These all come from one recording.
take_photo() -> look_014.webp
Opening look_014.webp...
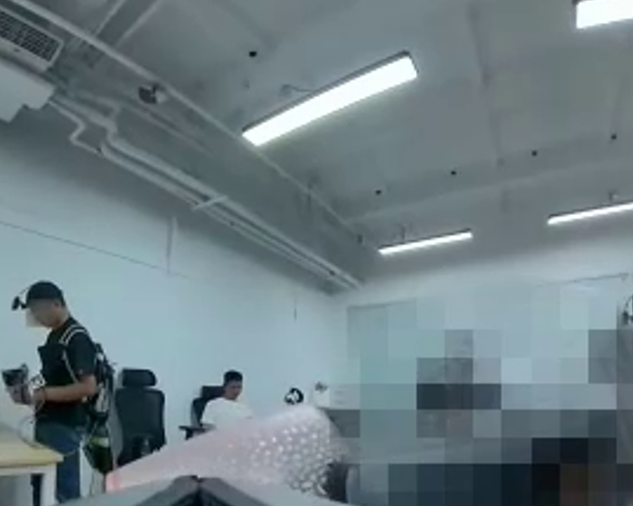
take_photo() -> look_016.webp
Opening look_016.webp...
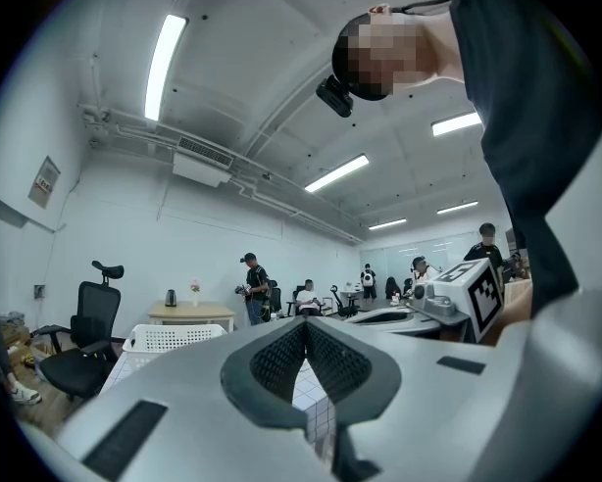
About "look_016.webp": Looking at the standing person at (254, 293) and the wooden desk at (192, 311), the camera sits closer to the wooden desk.
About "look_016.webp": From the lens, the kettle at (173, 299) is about 1.49 meters away.
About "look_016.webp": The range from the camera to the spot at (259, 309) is 2.27 meters.
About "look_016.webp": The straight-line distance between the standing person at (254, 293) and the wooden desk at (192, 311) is 1.00 meters.
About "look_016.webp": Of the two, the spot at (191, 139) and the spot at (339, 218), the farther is the spot at (339, 218).
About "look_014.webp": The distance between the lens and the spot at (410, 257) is 5.96 meters.
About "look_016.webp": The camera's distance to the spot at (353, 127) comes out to 2.10 meters.
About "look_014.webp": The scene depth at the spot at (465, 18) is 2.60 meters.
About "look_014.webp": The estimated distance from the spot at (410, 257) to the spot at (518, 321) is 1.87 meters.
